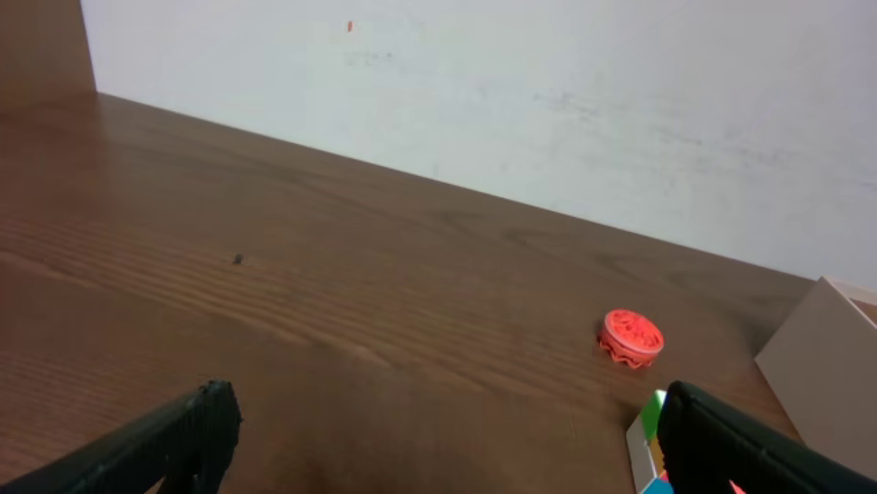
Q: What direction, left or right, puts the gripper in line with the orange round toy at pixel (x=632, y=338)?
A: right
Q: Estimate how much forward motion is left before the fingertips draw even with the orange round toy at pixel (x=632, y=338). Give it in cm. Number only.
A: 23.4
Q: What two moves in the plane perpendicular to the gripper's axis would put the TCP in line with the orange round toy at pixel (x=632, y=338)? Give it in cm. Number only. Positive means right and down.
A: [16.2, 16.2]
